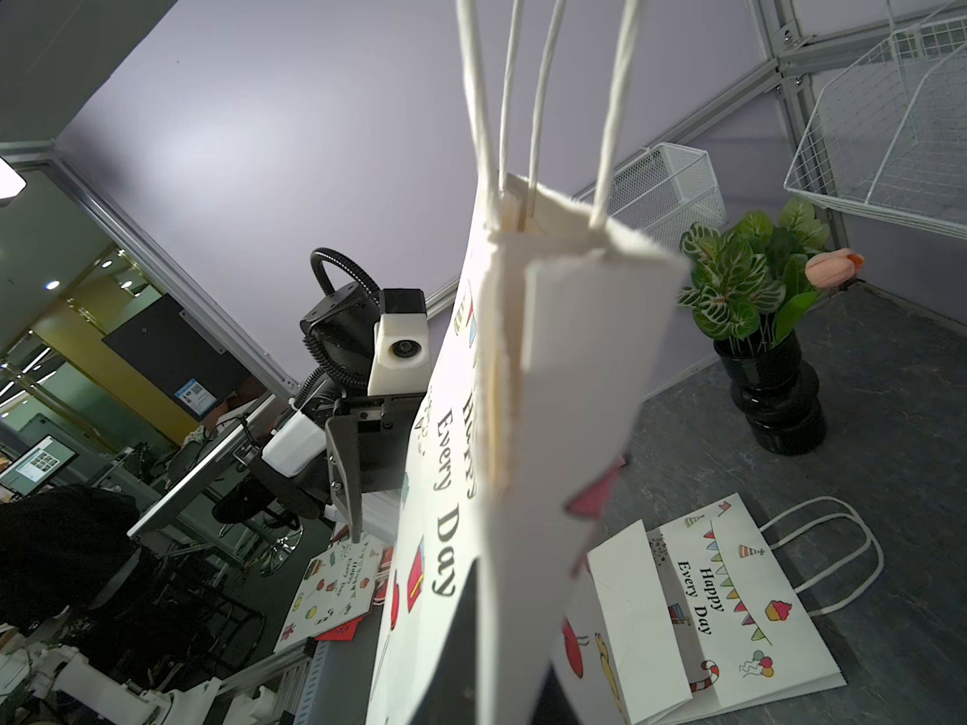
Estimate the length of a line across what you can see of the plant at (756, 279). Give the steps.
Real size ≈ 15.1 cm
Edge pixels: (741, 219), (774, 346)
Size in the image = √((774 − 741)² + (346 − 219)²) = 131 px
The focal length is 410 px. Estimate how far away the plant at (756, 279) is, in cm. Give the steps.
Depth = focal length × real size / size in the image = 410 × 15.1 / 131 = 47.3 cm
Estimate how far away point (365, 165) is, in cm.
67.5
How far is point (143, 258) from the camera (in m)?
0.714
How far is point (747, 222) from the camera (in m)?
0.493
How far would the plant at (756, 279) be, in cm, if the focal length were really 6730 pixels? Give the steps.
Depth = focal length × real size / size in the image = 6730 × 15.1 / 131 = 775.7 cm
